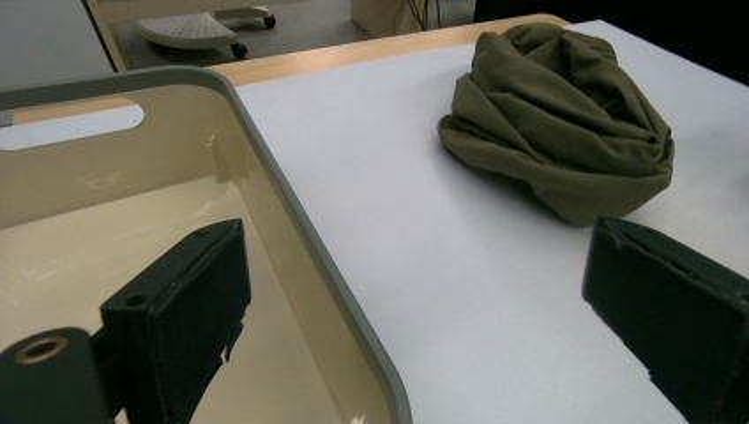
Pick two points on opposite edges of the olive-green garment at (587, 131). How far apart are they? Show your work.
Actual span ≈ 16.8 cm
Opposite edges: (473, 67), (670, 178)
Span in pixels = √((670 − 473)² + (178 − 67)²) = 226 px
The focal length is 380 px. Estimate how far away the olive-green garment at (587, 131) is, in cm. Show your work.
Depth = focal length × actual span / span in pixels = 380 × 16.8 / 226 = 28.2 cm
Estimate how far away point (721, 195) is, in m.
0.341
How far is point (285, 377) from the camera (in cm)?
20.5
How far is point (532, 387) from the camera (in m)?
0.212
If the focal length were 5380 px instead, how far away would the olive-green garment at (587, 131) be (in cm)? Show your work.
Depth = focal length × actual span / span in pixels = 5380 × 16.8 / 226 = 399.9 cm
